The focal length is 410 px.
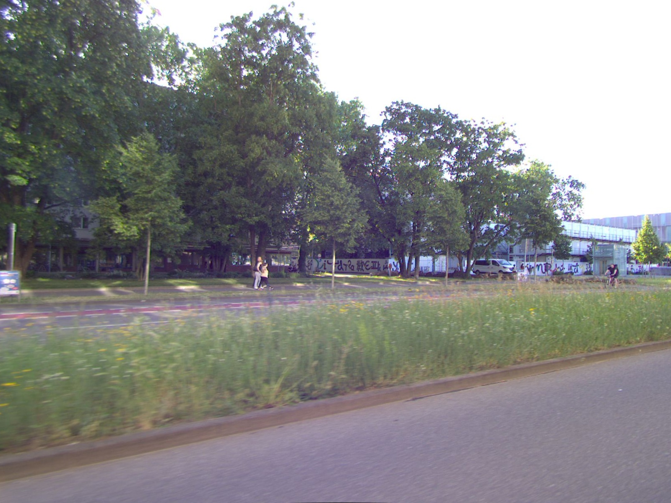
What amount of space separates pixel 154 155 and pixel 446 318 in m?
16.9

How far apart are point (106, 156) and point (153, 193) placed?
406 cm

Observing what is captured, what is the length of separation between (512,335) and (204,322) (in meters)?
4.24

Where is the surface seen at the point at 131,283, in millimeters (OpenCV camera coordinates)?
(-11192, 1666, 22871)

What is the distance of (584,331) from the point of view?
244 inches

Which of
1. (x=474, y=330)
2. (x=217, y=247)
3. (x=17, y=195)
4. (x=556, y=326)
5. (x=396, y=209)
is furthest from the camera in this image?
(x=217, y=247)

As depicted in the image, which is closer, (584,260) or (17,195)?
(17,195)

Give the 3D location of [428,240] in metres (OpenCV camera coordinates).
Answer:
(6.47, -0.71, 28.44)

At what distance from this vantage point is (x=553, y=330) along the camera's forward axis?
6.17m

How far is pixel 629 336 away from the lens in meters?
6.99

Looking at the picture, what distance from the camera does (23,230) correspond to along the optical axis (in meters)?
19.4

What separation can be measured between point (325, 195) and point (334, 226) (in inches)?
69.0

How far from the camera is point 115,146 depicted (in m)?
17.7

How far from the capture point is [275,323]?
6.04m

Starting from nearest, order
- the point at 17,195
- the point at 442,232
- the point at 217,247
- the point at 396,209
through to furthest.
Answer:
the point at 17,195, the point at 442,232, the point at 396,209, the point at 217,247

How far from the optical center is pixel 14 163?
18.2 meters

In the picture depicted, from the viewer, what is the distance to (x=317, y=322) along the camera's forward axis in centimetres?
538

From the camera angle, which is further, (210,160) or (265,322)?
(210,160)

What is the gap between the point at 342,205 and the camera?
22401 millimetres

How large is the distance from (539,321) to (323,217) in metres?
17.4

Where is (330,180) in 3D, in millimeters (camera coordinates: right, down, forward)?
(-295, -3831, 23306)

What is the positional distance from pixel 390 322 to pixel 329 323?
0.85 m

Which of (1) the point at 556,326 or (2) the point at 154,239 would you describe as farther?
(2) the point at 154,239
